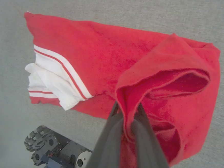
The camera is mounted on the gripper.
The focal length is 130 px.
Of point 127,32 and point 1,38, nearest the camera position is point 127,32.
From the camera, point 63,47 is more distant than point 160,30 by 4.3cm.
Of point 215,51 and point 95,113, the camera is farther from point 95,113.
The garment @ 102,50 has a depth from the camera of 19.4cm.
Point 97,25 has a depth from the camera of 19.7cm.
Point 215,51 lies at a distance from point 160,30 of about 7.3cm.
